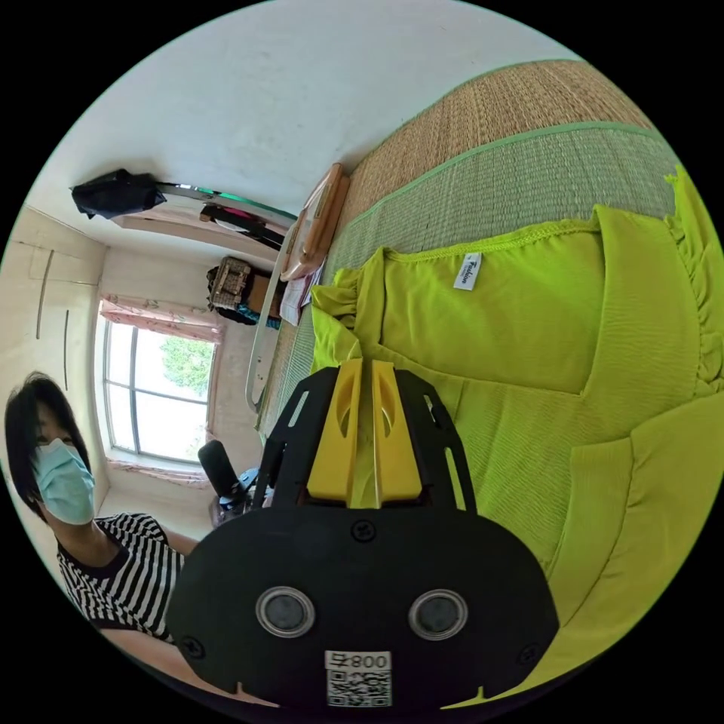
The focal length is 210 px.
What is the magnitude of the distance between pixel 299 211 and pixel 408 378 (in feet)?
3.641

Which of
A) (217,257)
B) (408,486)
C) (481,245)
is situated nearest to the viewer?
(408,486)

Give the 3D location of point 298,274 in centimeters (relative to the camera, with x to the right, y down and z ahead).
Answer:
(-21.5, -29.8, 62.0)

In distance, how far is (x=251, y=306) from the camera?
2.105 metres

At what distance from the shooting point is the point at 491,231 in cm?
14.2

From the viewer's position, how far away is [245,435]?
3114mm

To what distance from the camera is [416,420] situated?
81 mm

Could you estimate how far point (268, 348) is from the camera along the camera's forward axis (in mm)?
2952

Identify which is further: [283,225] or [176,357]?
[176,357]

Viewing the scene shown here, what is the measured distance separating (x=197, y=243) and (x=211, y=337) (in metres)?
1.385

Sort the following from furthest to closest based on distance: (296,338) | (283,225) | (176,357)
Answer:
1. (176,357)
2. (283,225)
3. (296,338)

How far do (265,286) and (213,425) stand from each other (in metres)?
2.370

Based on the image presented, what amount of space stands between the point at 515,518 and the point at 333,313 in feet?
1.067

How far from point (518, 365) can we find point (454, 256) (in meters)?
0.117

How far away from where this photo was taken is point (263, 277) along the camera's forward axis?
6.928 feet

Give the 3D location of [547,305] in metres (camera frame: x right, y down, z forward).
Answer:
(0.117, -0.039, 0.101)

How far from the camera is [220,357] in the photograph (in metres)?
2.654

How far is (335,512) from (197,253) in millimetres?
2855

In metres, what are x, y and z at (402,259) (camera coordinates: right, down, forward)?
(0.046, -0.133, 0.240)

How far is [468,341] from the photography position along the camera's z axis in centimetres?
15.4

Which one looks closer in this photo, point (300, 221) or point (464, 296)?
point (464, 296)

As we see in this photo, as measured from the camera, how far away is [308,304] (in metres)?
0.585

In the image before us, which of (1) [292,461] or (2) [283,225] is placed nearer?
(1) [292,461]
